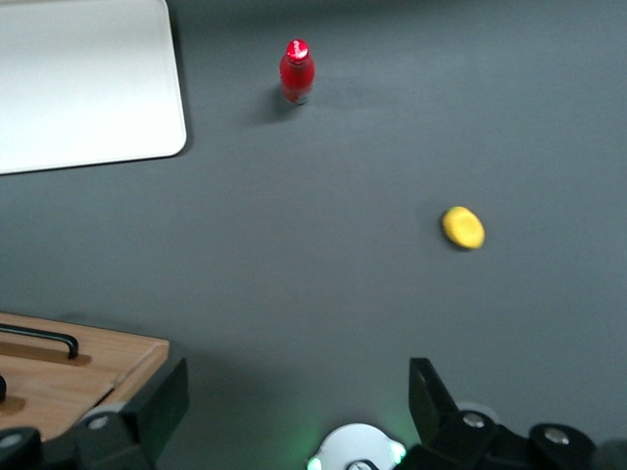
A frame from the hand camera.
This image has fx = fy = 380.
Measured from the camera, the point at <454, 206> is 69.9 cm away.
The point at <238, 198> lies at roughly 66.6 cm from the camera.
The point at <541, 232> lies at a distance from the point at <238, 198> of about 57.3 cm.
